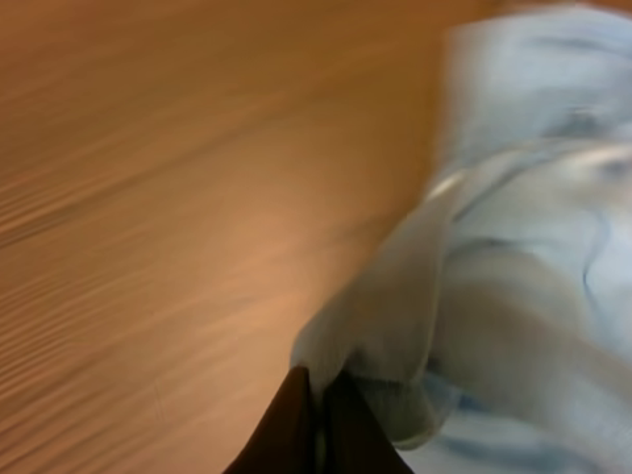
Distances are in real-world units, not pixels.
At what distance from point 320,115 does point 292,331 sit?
0.131 meters

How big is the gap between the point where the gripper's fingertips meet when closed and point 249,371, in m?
0.160

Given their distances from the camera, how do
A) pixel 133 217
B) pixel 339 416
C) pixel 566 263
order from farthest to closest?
1. pixel 133 217
2. pixel 566 263
3. pixel 339 416

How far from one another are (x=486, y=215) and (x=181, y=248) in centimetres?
17.7

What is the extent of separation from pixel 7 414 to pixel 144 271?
11.0 cm

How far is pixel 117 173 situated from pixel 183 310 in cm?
9.2

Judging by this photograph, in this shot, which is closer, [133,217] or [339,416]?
[339,416]

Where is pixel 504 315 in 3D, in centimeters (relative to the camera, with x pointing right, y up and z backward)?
(10.2, -4.2, -22.9)

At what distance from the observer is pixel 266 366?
245 millimetres

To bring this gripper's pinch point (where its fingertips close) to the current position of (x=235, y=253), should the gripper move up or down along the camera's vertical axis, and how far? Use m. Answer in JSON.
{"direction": "up", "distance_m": 0.025}

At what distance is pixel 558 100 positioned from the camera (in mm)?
243

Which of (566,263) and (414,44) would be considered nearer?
(566,263)

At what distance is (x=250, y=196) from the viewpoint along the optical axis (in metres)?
0.257

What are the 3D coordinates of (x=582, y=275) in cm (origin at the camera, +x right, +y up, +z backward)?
(14.7, -2.1, -23.3)

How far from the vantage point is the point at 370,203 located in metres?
0.255

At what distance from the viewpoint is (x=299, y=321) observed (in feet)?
0.812

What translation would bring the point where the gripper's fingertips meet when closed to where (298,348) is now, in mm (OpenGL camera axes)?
(-11, -29, -150)

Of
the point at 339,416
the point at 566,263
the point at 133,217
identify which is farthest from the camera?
the point at 133,217

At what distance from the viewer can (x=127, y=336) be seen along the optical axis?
0.810ft

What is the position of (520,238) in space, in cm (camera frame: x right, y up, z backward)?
(11.3, -0.1, -23.4)

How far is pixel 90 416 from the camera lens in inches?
9.52

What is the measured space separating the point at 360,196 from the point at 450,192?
0.052 metres

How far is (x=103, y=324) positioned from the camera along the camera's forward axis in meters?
0.248

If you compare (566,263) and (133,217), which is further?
(133,217)

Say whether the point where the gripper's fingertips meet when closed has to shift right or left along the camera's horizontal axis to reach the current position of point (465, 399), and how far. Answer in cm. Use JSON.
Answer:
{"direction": "right", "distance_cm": 8.0}

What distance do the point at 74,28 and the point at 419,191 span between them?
24.0cm

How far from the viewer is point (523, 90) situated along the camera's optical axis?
0.245 m
